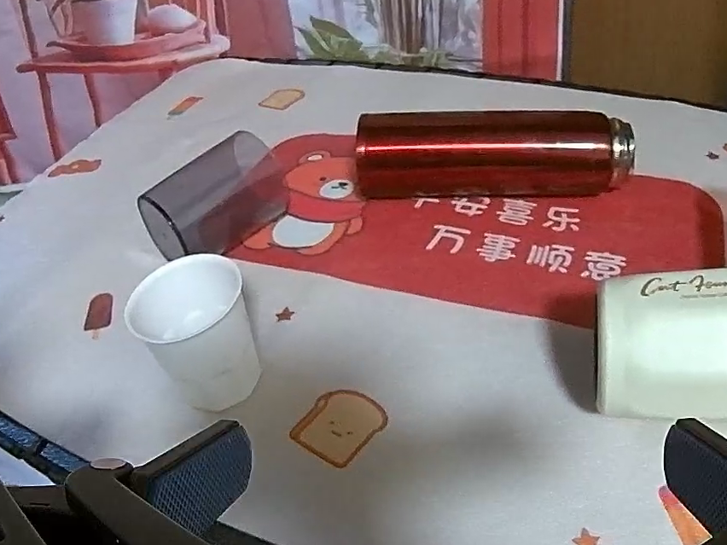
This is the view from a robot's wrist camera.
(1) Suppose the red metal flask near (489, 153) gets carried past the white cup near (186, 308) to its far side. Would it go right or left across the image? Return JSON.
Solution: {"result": "left"}
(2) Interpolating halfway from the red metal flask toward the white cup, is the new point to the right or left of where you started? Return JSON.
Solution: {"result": "left"}
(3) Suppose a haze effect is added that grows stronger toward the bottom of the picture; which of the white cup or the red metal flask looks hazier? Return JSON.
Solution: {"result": "the white cup"}
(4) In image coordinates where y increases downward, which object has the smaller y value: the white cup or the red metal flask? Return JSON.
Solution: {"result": "the red metal flask"}
